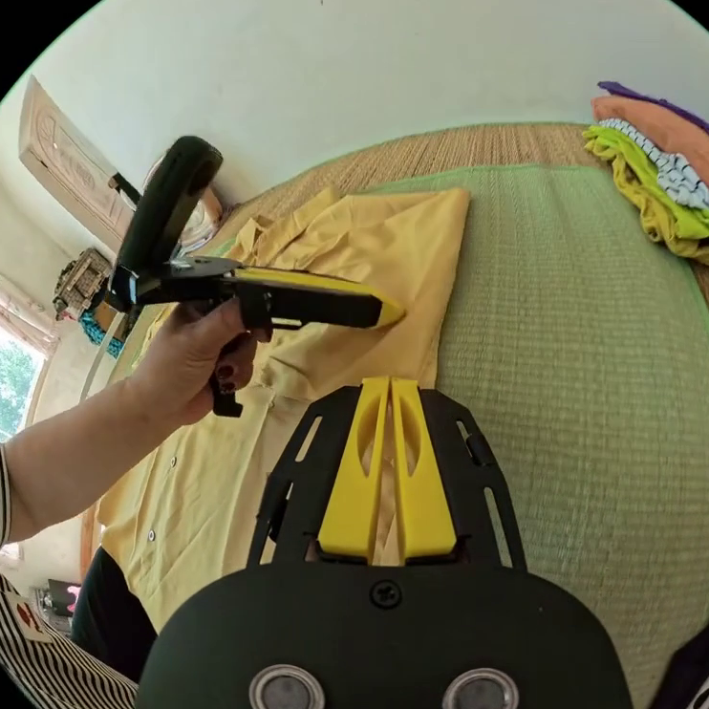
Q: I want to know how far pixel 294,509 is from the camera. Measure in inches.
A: Close to 2.5 inches.
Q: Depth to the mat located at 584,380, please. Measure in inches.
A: That's 5.7 inches.
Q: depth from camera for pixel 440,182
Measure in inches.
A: It's roughly 14.3 inches from the lens.
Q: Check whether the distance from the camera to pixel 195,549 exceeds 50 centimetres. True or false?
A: False
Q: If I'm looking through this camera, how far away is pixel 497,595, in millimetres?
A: The camera is 34 millimetres from pixel 497,595.
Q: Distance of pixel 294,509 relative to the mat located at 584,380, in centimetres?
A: approx 20.1 centimetres
